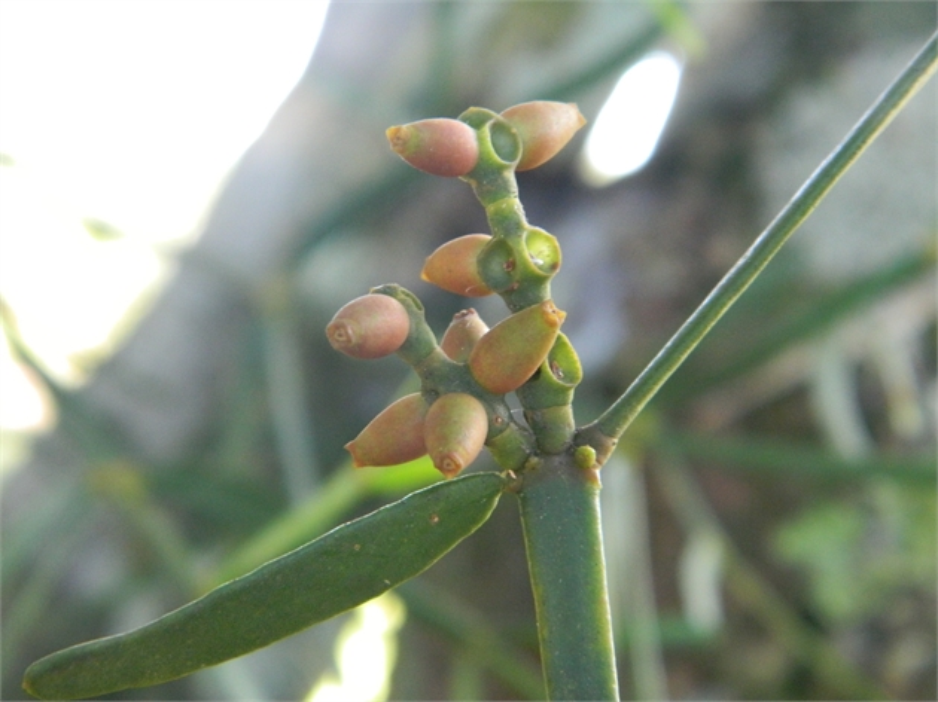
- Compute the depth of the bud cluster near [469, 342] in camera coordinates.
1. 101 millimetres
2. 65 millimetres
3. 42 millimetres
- 1. 101 millimetres
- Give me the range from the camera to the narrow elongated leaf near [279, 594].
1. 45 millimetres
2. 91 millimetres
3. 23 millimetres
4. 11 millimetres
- 2. 91 millimetres
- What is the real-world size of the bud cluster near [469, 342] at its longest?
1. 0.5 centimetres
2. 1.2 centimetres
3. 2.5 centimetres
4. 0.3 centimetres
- 3. 2.5 centimetres
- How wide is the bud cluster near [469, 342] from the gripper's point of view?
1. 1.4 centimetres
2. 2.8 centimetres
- 1. 1.4 centimetres
